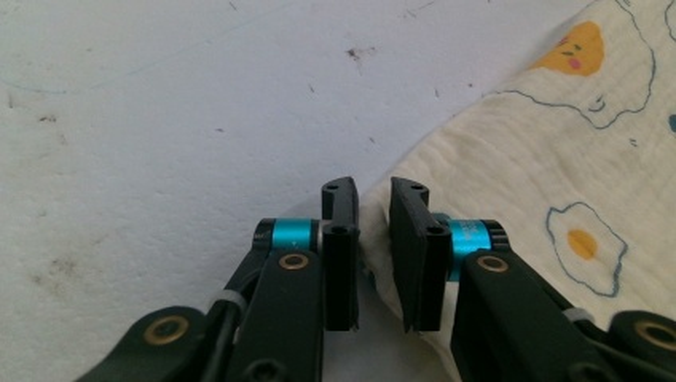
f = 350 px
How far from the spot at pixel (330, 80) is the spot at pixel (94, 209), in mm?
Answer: 94 mm
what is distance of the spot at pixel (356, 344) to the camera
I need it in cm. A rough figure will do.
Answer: 10 cm
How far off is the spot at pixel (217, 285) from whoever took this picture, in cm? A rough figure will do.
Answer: 10 cm
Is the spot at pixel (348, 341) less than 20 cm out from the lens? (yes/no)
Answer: yes
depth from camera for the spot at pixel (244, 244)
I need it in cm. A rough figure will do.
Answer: 11 cm
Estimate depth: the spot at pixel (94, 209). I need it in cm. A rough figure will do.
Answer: 11 cm
